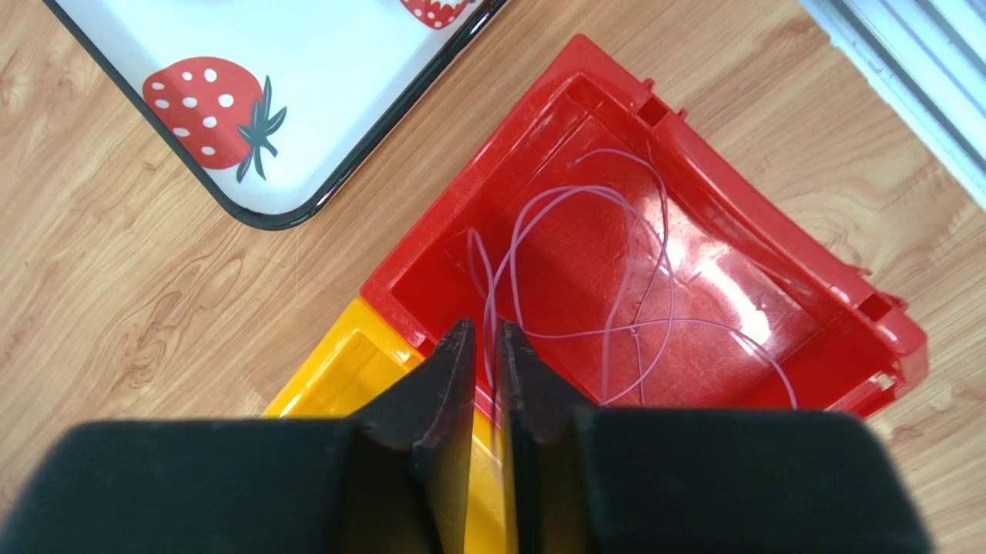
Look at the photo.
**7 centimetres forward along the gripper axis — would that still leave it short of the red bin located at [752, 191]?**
No.

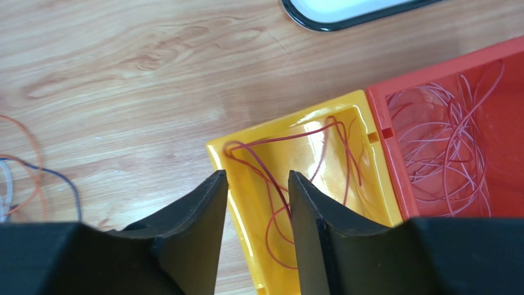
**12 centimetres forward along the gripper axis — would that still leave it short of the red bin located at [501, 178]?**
No.

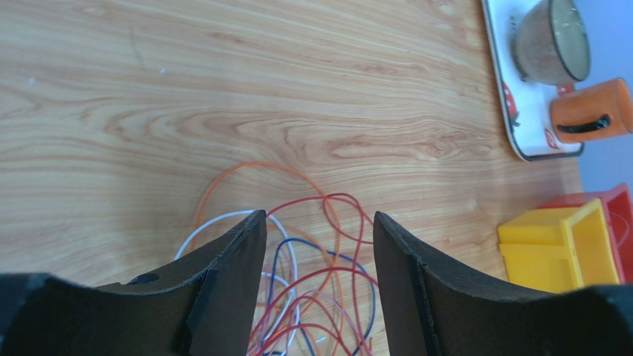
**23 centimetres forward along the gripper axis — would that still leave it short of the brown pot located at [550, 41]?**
Yes.

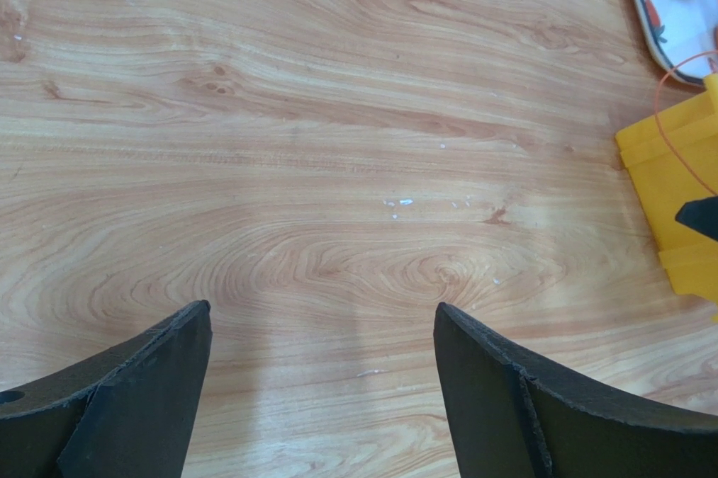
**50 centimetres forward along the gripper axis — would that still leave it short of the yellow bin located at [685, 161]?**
No.

